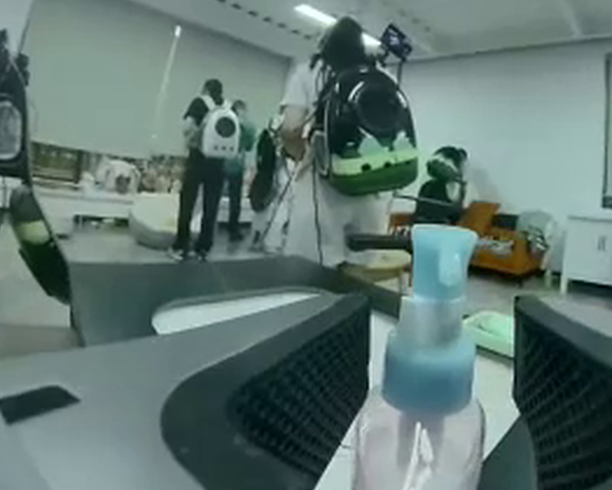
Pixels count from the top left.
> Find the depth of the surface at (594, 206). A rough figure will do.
275 cm
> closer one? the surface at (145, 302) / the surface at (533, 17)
the surface at (145, 302)
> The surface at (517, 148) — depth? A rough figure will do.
333 cm
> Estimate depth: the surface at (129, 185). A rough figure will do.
416 cm
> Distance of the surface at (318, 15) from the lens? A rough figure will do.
303 cm
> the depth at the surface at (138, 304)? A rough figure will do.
53 cm
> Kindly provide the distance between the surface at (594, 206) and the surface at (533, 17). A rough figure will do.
213 cm
